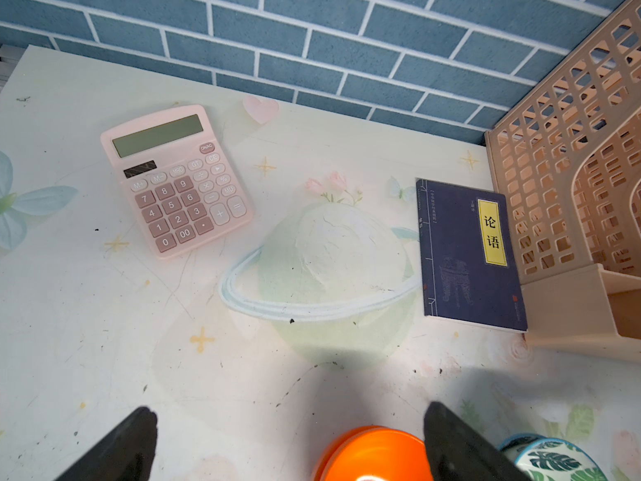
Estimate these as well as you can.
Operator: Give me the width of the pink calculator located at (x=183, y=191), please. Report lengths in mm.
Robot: 116 mm
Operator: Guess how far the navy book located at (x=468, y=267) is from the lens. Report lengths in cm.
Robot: 35.9 cm
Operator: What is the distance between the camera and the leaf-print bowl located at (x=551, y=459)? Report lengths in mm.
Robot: 252 mm
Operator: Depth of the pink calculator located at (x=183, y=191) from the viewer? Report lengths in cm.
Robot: 30.7 cm
